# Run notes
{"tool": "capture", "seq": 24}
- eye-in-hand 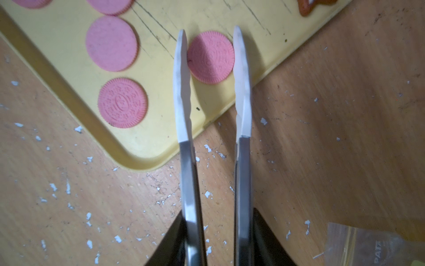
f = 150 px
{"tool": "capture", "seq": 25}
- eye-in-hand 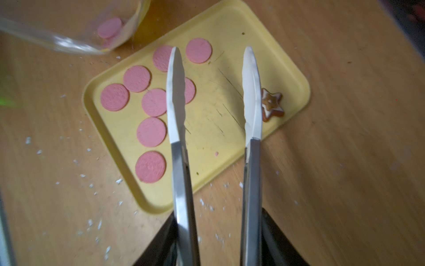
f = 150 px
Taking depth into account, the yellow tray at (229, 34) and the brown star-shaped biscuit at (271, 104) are 14 centimeters apart.
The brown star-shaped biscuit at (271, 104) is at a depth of 22 centimeters.
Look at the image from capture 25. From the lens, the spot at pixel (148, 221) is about 21 centimeters away.
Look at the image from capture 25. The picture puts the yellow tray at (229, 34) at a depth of 26 centimeters.
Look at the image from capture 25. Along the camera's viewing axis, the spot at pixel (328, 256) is 20 centimeters out.
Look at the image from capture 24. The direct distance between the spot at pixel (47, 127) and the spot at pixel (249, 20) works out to 21 centimeters.
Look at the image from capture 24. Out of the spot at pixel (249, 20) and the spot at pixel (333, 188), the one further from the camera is the spot at pixel (333, 188).
